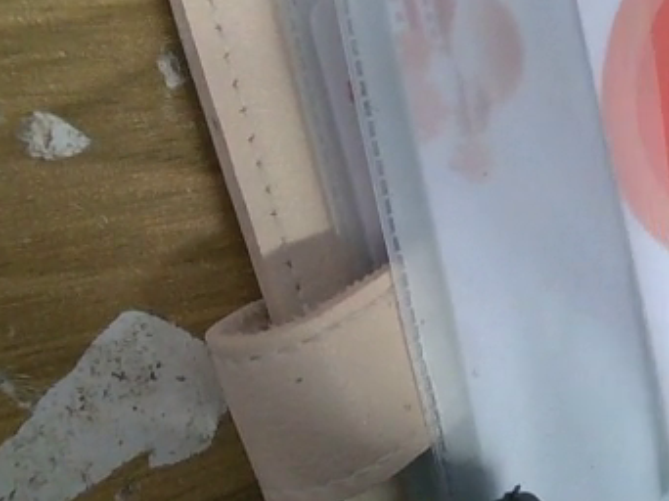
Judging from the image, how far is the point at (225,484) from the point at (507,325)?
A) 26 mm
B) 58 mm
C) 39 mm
C
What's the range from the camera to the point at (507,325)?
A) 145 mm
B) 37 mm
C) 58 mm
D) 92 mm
D
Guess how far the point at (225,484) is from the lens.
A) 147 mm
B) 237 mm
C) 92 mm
C
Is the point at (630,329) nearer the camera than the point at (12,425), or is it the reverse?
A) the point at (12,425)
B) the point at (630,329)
A
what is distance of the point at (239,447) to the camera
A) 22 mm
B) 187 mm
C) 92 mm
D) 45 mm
C
